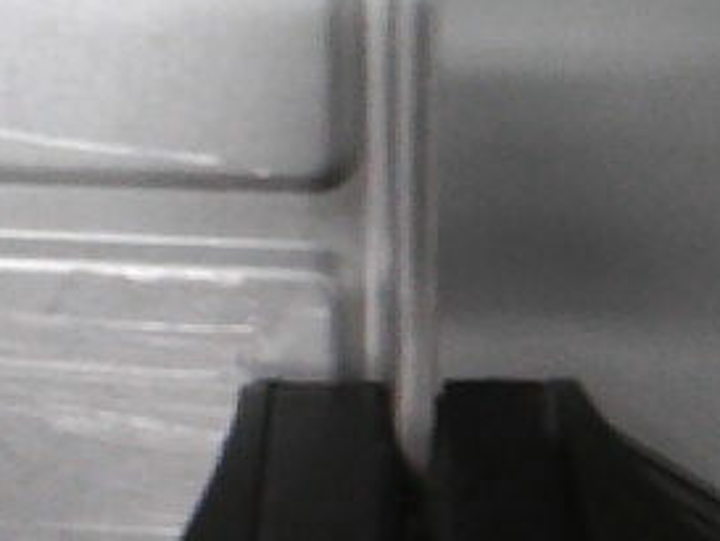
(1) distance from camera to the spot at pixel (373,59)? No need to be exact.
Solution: 12 cm
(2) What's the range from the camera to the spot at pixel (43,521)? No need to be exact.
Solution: 14 cm
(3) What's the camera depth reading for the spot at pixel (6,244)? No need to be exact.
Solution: 13 cm
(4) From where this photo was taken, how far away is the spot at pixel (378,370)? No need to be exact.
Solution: 13 cm
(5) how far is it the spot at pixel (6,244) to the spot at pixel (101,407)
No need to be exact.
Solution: 2 cm
